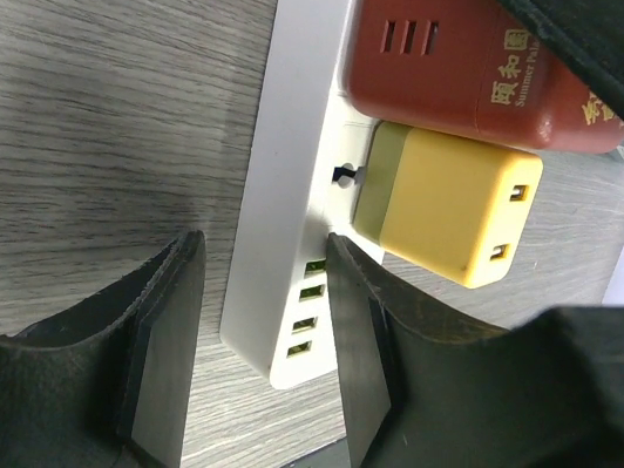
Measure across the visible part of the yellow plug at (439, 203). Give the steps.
Actual span ≈ 4.8 cm
Edges: (364, 184), (523, 226)
Span in pixels = √((523 - 364)² + (226 - 184)²) = 164 px
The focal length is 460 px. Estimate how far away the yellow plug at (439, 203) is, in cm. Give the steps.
Depth = focal length · actual span / span in pixels = 460 · 4.8 / 164 = 13.5 cm
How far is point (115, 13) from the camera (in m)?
0.117
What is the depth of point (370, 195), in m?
0.149
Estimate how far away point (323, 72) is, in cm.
13.5
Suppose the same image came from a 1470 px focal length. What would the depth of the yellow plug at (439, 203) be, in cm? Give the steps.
Depth = focal length · actual span / span in pixels = 1470 · 4.8 / 164 = 43.0 cm
